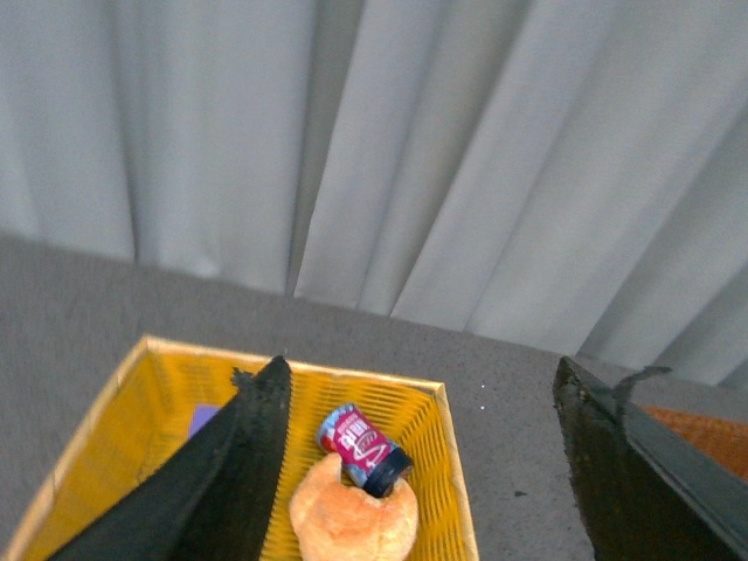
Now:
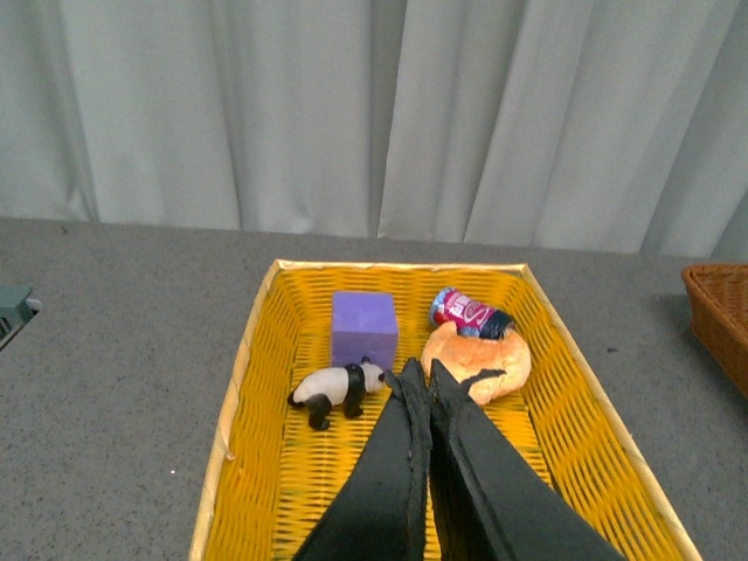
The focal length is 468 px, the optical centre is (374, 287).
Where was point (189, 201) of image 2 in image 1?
[72, 220]
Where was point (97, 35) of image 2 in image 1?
out of view
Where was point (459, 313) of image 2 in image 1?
[350, 445]
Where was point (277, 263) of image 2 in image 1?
[145, 342]
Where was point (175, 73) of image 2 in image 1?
[57, 71]
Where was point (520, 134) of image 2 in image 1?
[468, 222]
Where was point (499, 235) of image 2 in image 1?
[430, 316]
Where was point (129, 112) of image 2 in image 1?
out of view
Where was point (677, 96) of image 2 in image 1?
[644, 213]
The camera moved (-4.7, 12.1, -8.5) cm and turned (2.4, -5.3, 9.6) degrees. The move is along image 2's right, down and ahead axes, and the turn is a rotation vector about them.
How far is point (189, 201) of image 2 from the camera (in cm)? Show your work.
Match in image 1: (72, 220)
Lens distortion: small
Corrected for the turn = (72, 220) rotated by (-2.4, 5.3, -9.6) degrees = (126, 288)
Shift in y = 288 - 201 = 87 px
Pixels from centre = 288 - 287 = 1 px
Depth = (focal length × move down - pixels from centre × move ahead) / shift = (468 × 12.1 - 1 × (-8.5)) / 87 = (5662.8 - (-8.5)) / 87 = 5671.3 / 87 = 65.2 cm
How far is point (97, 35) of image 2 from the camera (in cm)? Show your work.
Match in image 1: out of view, so can't triangulate
Estimated depth ≈ 53.2 cm
